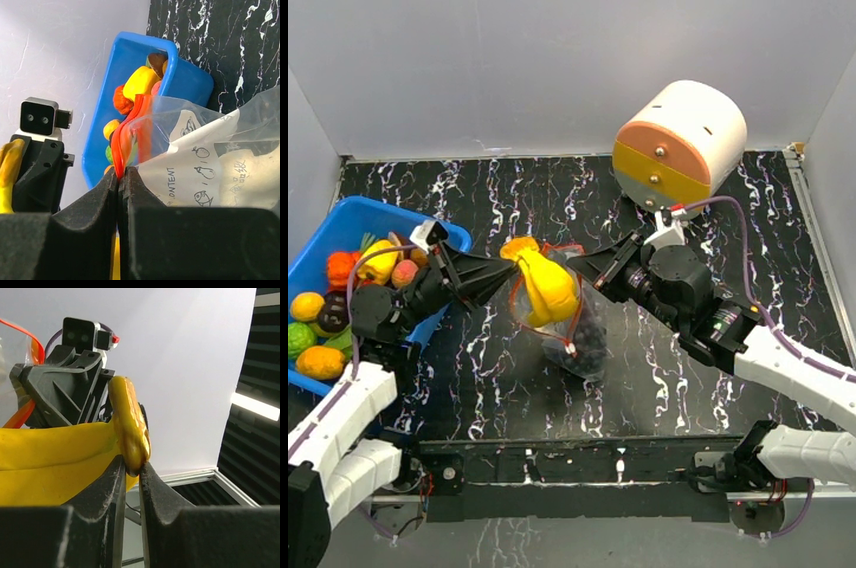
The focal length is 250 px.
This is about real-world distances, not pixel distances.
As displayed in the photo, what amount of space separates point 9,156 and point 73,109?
1.888 ft

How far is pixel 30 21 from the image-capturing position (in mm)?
652

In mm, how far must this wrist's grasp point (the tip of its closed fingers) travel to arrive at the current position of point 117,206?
35

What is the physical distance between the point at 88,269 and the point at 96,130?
659 mm

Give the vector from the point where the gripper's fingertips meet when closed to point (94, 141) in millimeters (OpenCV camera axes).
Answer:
(-117, -13, 568)

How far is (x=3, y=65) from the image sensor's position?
0.633 metres

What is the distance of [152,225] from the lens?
0.037 metres

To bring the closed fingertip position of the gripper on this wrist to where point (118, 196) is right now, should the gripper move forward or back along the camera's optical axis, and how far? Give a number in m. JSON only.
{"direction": "back", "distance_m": 0.034}

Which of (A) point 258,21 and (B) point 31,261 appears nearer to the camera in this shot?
(B) point 31,261

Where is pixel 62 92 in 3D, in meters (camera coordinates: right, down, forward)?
(-0.217, -0.131, 0.705)

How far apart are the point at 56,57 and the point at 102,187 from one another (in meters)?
0.664

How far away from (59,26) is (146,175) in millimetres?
667

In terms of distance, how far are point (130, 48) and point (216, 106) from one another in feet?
0.915

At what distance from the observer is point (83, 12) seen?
0.712 m

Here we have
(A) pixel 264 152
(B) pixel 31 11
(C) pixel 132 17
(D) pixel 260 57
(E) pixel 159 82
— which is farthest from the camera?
(C) pixel 132 17

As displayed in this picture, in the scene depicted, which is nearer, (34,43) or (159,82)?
(159,82)

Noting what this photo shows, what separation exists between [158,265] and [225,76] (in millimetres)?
473

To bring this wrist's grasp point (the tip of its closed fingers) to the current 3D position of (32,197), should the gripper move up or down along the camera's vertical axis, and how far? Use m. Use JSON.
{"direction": "down", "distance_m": 0.035}

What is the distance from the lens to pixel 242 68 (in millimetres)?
429

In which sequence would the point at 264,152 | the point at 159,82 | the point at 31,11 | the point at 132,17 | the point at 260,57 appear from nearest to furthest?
1. the point at 264,152
2. the point at 260,57
3. the point at 159,82
4. the point at 31,11
5. the point at 132,17

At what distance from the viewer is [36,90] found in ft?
2.208

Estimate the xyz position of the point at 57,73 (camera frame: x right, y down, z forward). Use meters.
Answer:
(-0.228, -0.184, 0.694)

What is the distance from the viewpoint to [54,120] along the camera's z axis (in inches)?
12.41

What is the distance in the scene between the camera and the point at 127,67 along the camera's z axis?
657mm

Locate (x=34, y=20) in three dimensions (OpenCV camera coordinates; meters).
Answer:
(-0.277, -0.313, 0.657)

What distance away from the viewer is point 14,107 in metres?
0.653

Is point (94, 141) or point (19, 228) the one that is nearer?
point (19, 228)
